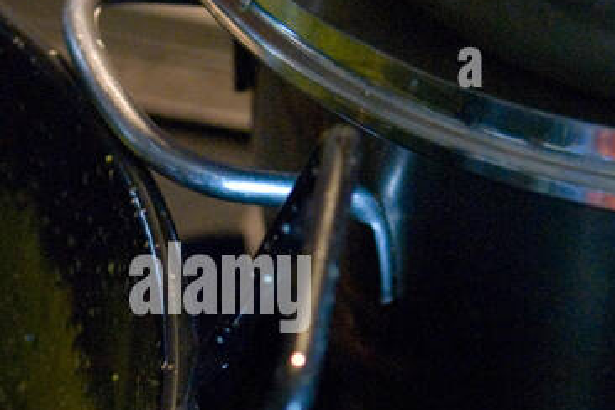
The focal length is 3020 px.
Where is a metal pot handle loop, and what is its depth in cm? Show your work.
Pixel: (158, 140)
Edge pixels: (64, 2), (388, 299)
Apparent size = √((388 - 64)² + (299 - 2)²) = 440 px
Real size ≈ 9.3 cm
Depth = focal length · real size / apparent size = 3020 · 9.3 / 440 = 63.8 cm
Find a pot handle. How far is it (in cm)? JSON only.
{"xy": [242, 348], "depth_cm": 62.4}
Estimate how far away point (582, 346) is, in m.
0.635
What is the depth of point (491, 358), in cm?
65.1
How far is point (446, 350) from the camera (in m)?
0.659
